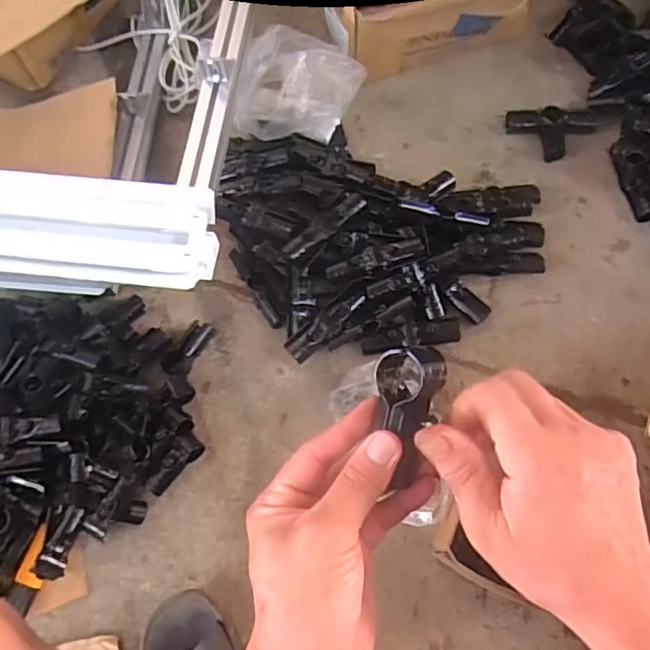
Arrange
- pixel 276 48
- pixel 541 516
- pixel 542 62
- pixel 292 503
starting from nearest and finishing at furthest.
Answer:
pixel 541 516 → pixel 292 503 → pixel 276 48 → pixel 542 62

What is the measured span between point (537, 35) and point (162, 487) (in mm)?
993

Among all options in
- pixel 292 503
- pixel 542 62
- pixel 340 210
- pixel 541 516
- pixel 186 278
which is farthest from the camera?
pixel 542 62

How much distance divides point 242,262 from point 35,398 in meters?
0.321

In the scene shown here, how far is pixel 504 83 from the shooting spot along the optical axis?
99.1 centimetres

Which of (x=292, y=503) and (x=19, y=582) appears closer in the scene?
(x=292, y=503)

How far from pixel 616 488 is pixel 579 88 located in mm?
874

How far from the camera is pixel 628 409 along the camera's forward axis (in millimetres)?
730

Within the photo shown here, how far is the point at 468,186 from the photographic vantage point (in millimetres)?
887

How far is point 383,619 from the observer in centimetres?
65.5

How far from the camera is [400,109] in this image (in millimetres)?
954

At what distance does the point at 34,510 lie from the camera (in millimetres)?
696

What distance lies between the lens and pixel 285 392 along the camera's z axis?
0.771 m

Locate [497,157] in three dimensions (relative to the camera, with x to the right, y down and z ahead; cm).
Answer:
(27.8, -27.0, 92.6)

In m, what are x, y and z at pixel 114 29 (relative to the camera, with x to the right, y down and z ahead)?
(-0.394, -0.554, 1.075)

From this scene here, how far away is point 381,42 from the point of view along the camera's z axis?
0.928m

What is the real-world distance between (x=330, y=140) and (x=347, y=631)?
0.768 m

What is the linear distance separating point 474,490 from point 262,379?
51.1 centimetres

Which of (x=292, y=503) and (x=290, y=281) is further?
(x=290, y=281)

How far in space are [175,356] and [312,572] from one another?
1.734ft

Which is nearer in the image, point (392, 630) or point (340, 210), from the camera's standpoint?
point (392, 630)

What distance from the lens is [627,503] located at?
29.6 cm

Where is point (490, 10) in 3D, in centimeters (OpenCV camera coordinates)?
(26.2, -49.8, 90.7)
